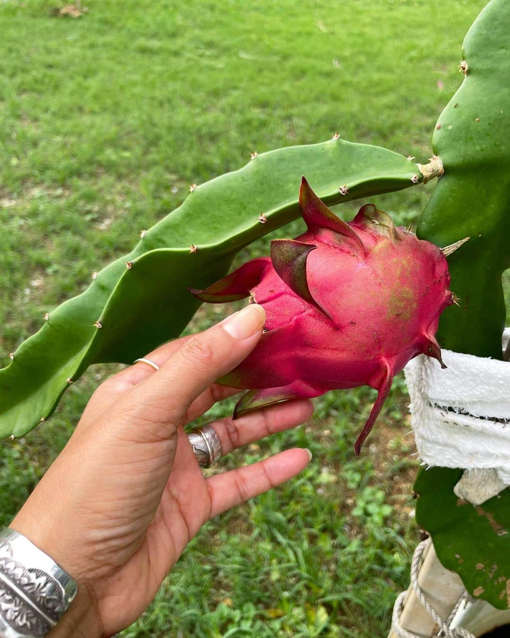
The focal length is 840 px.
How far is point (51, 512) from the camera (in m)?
0.29
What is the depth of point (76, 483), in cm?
29.2
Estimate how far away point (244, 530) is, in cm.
48.5
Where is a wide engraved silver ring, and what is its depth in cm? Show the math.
Pixel: (205, 445)
Edge pixels: (200, 427), (210, 466)
Apparent size = sqrt((210 - 200)**2 + (466 - 427)**2) = 40 px
Actual size ~ 1.8 cm
Depth = focal length * actual size / apparent size = 840 * 1.8 / 40 = 37.8 cm
